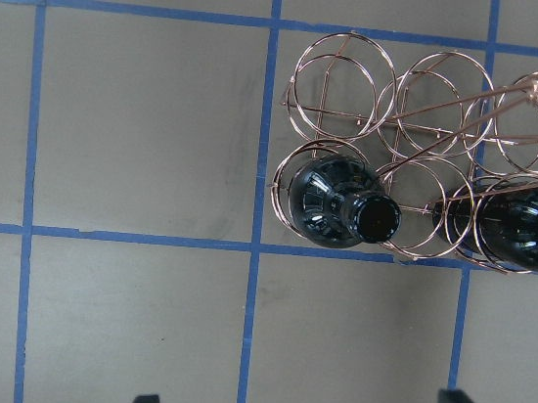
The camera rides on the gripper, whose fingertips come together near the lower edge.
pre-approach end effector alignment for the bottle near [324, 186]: Right: 0.030 metres; up: 0.076 metres.
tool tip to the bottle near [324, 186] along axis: 0.168 metres.
